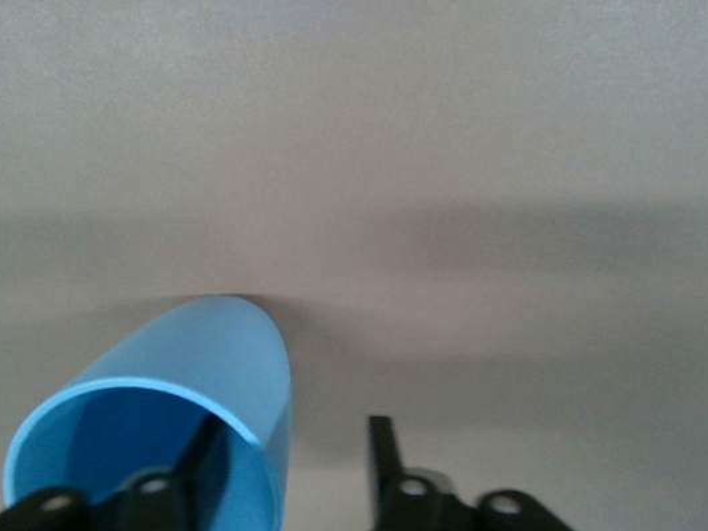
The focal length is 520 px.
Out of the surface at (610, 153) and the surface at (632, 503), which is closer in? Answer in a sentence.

It's the surface at (610, 153).

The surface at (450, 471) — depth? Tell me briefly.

Maybe 0.261 meters.

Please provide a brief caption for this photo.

Blue cup beside black gripper fingers

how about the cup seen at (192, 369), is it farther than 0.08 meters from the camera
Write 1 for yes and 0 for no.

1

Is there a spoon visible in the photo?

No, there is no spoon visible in the photo.

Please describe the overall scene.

A light blue, hollow cup lies at the lower left with its open end towards the camera, against a plain greyish surface. Black gripper fingers with visible screws extend from the bottom edge, and one of them overlaps the opening of the cup. Soft shadows fall across the surface.

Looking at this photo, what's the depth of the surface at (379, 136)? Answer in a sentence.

I'd estimate 0.216 meters.

